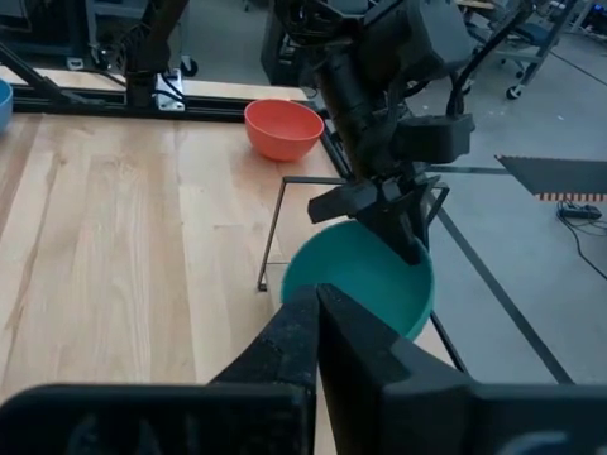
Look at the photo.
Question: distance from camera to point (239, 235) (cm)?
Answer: 59.9 cm.

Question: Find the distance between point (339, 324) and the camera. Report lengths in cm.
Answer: 8.0 cm.

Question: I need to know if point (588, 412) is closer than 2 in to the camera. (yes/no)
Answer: Yes.

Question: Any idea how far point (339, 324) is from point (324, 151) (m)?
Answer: 0.775 m.

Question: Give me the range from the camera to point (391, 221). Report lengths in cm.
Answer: 38.7 cm.

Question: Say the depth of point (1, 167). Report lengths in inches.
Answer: 23.1 in.

